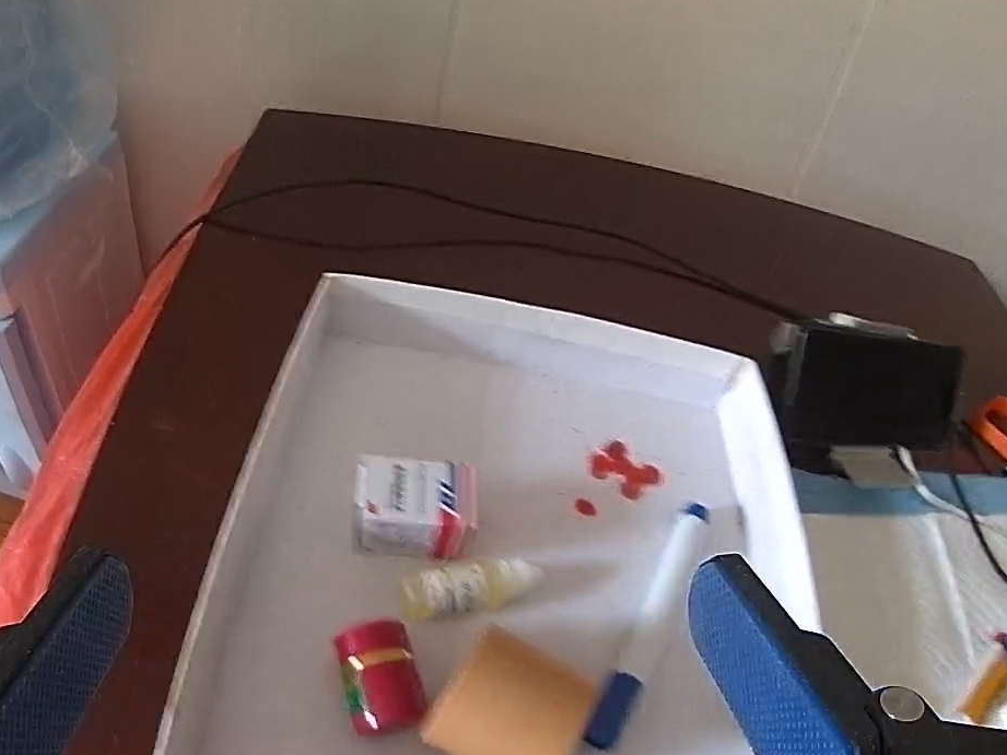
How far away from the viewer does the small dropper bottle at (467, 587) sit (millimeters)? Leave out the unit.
266
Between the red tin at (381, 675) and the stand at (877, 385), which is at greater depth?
stand
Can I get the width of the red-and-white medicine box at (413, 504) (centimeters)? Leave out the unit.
4.9
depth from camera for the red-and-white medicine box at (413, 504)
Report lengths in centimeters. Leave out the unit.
27.1
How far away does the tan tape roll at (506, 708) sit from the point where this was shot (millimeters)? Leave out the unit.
201
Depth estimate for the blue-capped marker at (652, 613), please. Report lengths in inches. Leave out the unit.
10.6
